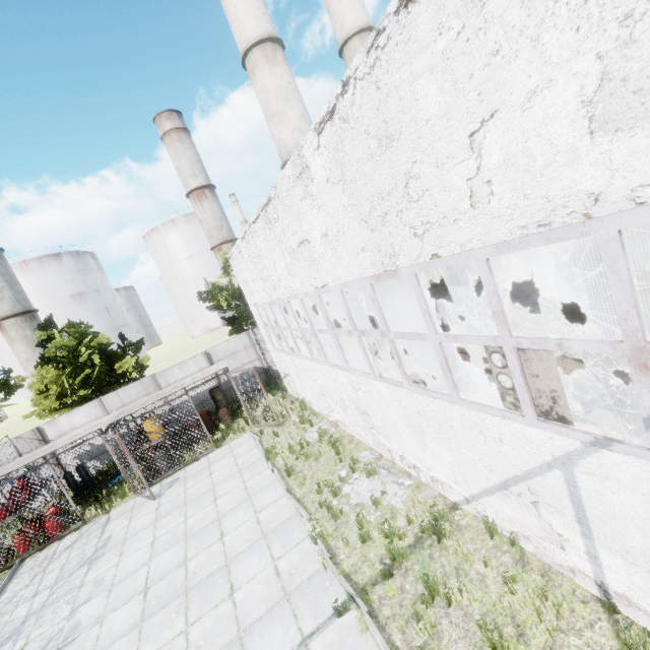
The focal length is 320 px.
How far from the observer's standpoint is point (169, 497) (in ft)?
39.9

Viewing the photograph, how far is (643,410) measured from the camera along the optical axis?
10.2 ft

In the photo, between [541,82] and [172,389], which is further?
[172,389]

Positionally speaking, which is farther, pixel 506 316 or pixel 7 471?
pixel 7 471

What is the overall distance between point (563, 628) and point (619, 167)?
5.74 metres

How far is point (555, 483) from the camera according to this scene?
438 cm

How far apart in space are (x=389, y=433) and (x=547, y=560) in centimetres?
387

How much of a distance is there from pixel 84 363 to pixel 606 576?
77.0 ft

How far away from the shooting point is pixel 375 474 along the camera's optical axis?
8.40m

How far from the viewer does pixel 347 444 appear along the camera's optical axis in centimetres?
1078

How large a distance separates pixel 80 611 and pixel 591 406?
1208 cm

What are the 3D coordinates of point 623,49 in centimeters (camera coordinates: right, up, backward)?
(204, 189, -222)

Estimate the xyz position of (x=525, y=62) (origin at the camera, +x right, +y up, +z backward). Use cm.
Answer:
(168, 219, -271)

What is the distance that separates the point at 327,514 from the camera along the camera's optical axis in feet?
26.7

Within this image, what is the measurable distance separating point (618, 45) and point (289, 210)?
6.40 metres

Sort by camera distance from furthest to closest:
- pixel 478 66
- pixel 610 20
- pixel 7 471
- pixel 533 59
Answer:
pixel 7 471 → pixel 478 66 → pixel 533 59 → pixel 610 20

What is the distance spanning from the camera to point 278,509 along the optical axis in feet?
29.7

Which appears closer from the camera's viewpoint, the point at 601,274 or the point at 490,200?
the point at 490,200

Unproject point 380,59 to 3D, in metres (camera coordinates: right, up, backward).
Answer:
(0.67, 3.19, -3.91)

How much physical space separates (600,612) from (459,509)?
2554mm

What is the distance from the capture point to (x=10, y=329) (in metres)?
51.2

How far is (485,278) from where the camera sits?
13.1 feet

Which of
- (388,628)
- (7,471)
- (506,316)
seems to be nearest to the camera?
(506,316)
